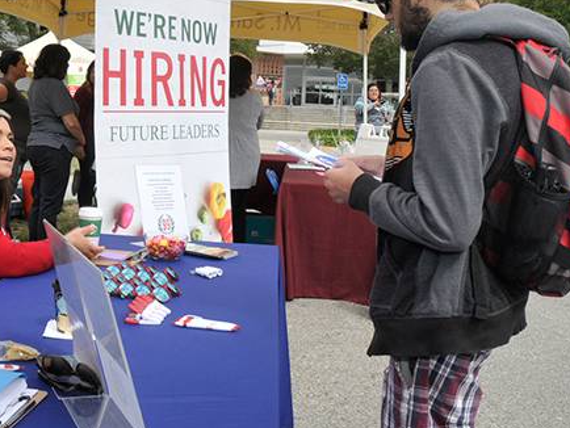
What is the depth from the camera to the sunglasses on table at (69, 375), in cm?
141.5
